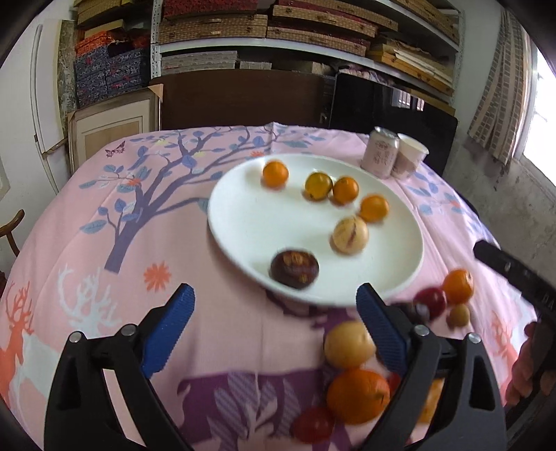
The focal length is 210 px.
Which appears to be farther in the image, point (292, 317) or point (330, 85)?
point (330, 85)

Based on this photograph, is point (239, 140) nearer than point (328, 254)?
No

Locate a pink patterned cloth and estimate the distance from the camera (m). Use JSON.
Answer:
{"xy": [104, 243], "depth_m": 0.200}

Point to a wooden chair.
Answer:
(9, 228)

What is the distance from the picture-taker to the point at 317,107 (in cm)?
97.7

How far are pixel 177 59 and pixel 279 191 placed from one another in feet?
3.458

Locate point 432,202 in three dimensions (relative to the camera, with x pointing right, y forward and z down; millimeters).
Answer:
(307, 332, -51)

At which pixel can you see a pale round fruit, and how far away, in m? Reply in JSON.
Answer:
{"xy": [349, 233], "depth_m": 0.205}

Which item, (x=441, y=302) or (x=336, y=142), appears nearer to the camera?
(x=441, y=302)

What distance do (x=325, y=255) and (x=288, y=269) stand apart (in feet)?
0.213

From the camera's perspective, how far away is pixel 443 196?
1.149 feet

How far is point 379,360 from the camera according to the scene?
0.469 feet

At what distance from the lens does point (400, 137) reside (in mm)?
358

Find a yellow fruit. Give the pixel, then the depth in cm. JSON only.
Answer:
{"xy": [348, 344], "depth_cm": 12.7}

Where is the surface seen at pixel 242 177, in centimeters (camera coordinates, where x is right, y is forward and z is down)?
(-4.4, 27.7, -6.9)

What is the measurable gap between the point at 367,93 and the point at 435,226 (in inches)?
36.59

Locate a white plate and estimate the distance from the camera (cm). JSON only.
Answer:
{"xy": [243, 222], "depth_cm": 24.1}

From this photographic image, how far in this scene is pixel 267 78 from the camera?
33.96 inches

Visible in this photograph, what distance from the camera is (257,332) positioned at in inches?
6.25

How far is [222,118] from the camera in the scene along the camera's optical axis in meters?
0.948

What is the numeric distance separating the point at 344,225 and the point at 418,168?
0.403 metres

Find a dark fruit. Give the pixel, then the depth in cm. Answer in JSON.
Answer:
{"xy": [294, 267], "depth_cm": 17.2}

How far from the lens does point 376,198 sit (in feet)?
0.841
